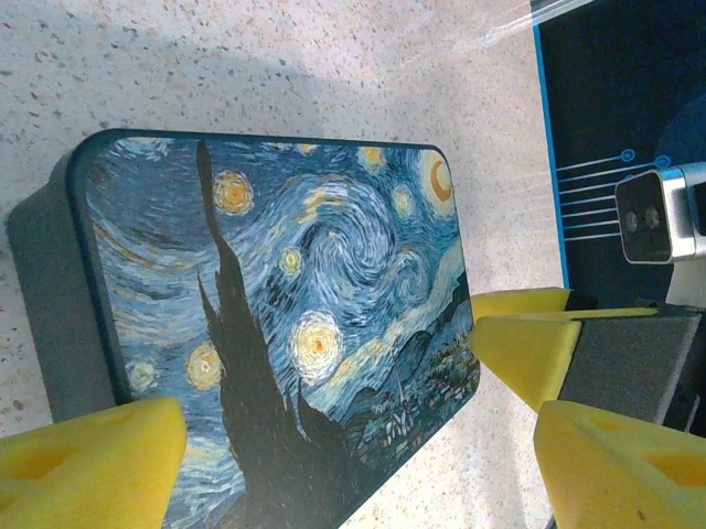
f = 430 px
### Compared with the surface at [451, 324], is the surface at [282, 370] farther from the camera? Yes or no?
No.

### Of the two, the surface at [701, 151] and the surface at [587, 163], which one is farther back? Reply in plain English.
The surface at [587, 163].

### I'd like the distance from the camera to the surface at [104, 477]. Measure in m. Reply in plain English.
Approximately 0.066 m.

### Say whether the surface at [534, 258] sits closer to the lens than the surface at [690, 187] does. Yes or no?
No.

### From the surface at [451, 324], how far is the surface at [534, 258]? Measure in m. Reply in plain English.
Just about 0.374 m.

